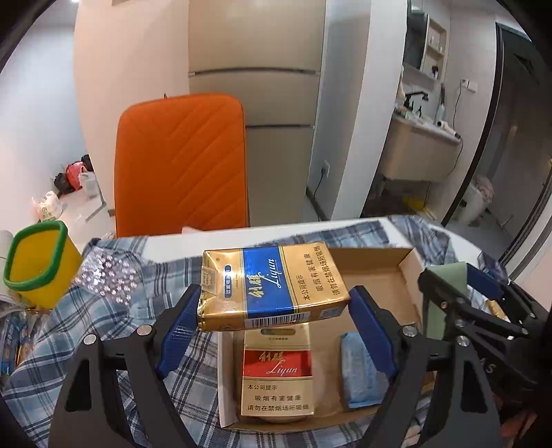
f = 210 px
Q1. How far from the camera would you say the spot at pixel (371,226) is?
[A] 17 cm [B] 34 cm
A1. B

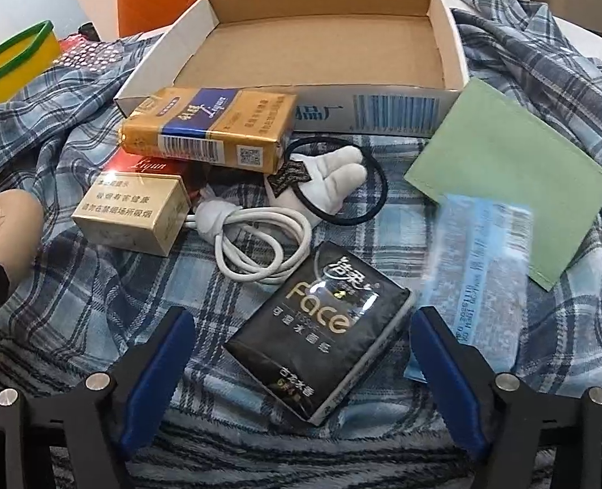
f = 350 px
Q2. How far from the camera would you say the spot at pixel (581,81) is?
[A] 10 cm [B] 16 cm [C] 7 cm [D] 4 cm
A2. B

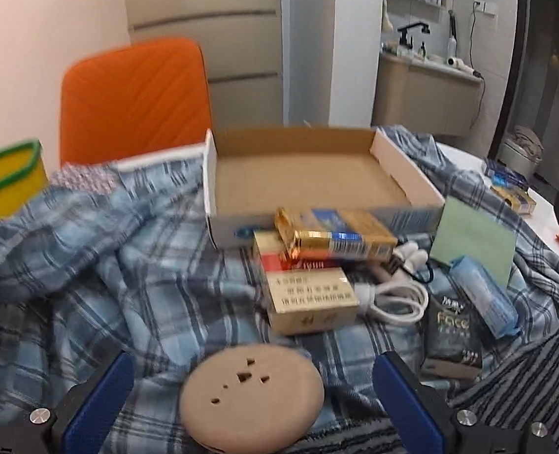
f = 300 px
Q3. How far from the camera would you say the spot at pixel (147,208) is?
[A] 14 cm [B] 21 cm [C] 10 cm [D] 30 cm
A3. D

